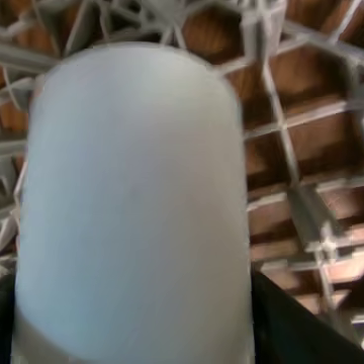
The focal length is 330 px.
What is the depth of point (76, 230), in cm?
7.6
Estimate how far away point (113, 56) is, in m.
0.09
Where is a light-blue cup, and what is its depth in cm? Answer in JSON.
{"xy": [133, 192], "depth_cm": 7.7}
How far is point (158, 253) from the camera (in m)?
0.07
